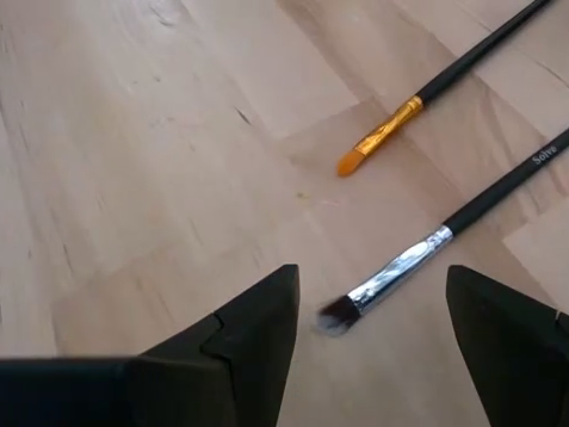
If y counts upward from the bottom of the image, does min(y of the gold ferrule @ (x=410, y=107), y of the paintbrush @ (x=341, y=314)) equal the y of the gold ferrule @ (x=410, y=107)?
No
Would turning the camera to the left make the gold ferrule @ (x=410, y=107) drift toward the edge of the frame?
Yes
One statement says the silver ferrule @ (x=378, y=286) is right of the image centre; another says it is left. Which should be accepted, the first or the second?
The first
